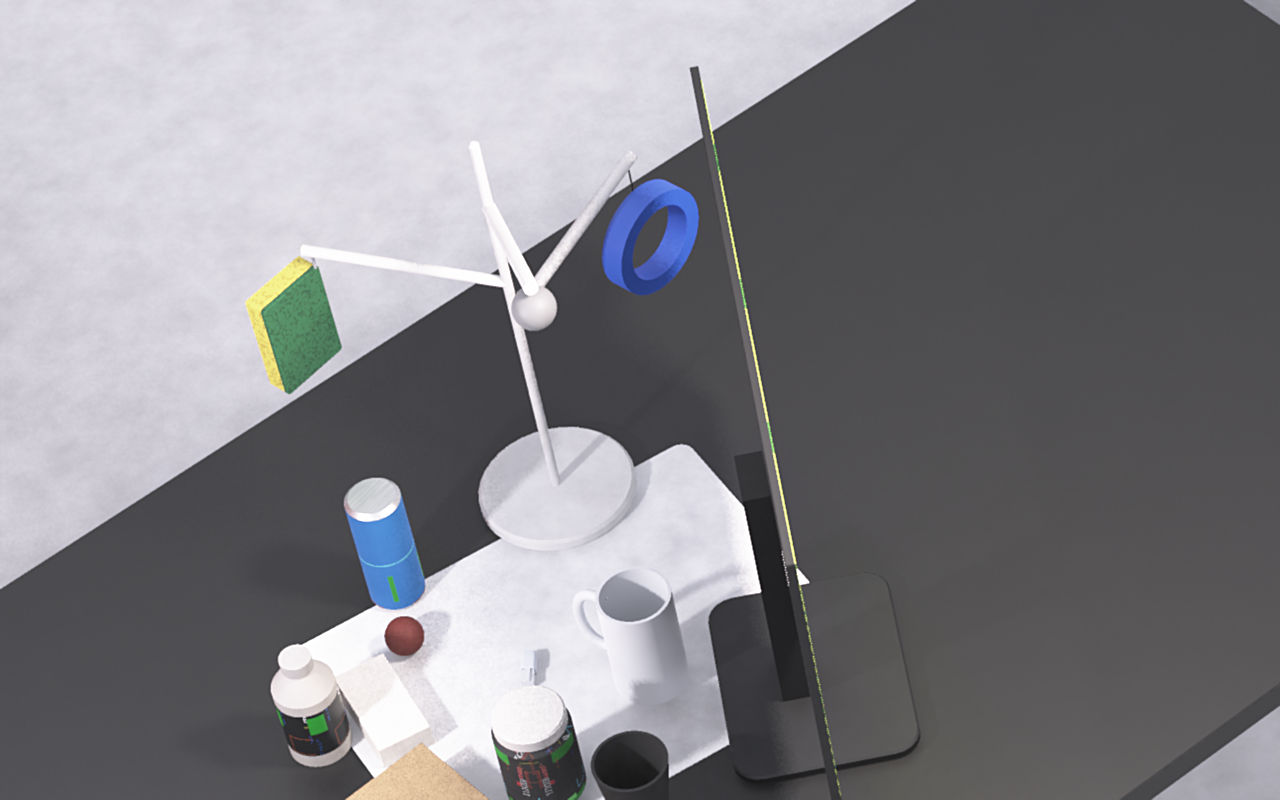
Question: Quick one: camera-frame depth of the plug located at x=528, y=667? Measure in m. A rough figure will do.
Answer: 4.4 m.

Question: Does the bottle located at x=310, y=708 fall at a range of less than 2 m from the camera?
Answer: No.

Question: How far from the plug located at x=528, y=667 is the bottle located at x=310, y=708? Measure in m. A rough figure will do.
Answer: 0.2 m.

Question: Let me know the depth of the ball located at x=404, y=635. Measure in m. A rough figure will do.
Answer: 4.4 m.

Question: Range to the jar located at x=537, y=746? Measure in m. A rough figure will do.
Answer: 4.2 m.

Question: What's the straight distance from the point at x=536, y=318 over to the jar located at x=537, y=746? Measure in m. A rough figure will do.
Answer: 0.4 m.

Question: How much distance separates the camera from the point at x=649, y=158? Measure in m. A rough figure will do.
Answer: 6.1 m.

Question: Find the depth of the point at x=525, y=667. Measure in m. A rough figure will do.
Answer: 4.4 m.

